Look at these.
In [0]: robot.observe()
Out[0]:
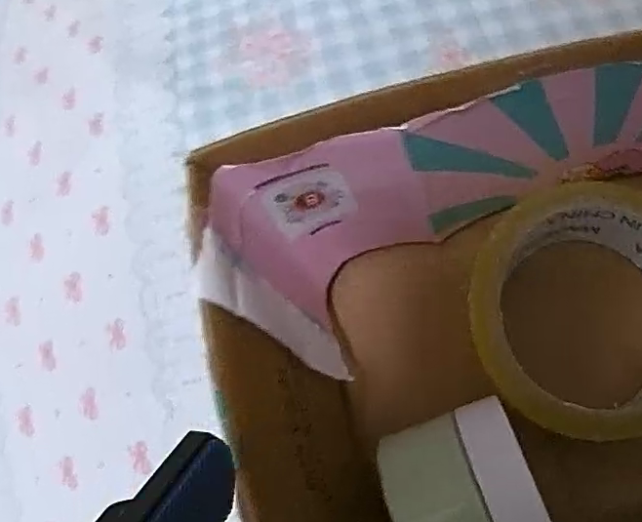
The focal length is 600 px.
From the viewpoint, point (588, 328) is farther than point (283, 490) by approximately 5.8 cm.
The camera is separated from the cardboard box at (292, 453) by 18.8 cm.
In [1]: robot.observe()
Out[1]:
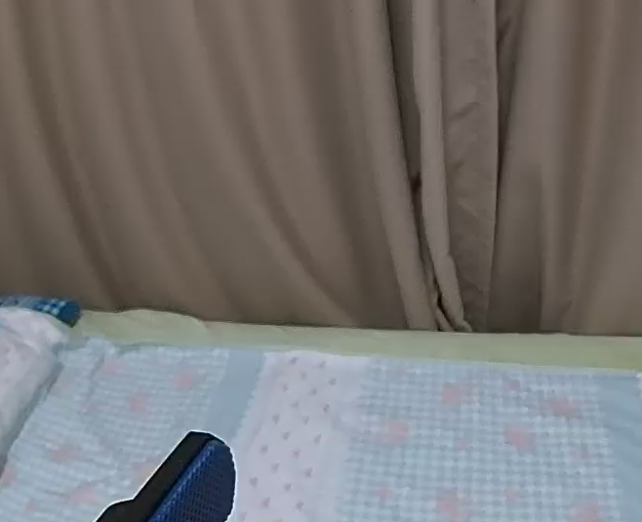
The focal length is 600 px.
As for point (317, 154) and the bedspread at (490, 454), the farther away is point (317, 154).
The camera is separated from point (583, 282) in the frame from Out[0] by 23.5 cm.
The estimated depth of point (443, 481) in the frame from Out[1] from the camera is 76.7 cm.
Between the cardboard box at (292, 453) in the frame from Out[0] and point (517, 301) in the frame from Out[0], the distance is 11.5 cm.
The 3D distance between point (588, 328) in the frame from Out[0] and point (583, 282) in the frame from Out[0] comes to 2.0 cm.
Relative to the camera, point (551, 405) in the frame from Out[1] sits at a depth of 85.4 cm.
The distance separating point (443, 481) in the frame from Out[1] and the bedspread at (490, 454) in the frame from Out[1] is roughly 8.4 cm.
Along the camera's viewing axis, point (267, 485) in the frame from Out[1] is 79.3 cm out.
